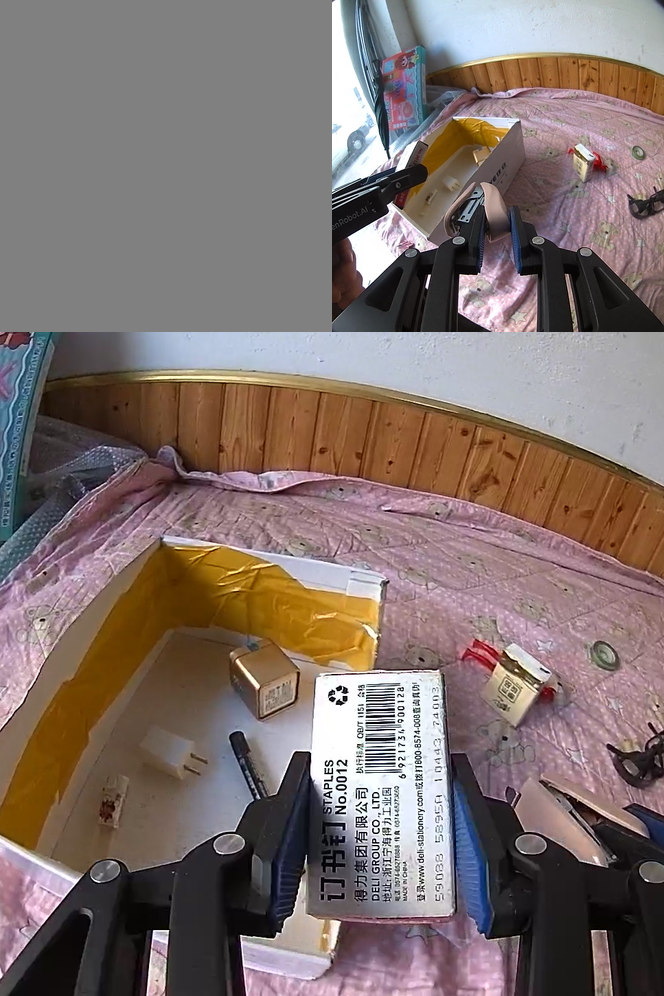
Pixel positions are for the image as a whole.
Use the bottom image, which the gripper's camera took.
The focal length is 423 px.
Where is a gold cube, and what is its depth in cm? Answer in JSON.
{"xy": [267, 681], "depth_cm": 35.0}
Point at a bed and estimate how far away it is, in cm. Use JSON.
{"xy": [517, 602], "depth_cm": 62.1}
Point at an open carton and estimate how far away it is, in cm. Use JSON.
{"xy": [270, 574], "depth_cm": 37.4}
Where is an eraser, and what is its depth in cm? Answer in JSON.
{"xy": [113, 799], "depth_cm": 27.0}
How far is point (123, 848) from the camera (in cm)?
25.0
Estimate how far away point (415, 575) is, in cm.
60.9
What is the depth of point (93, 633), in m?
0.28
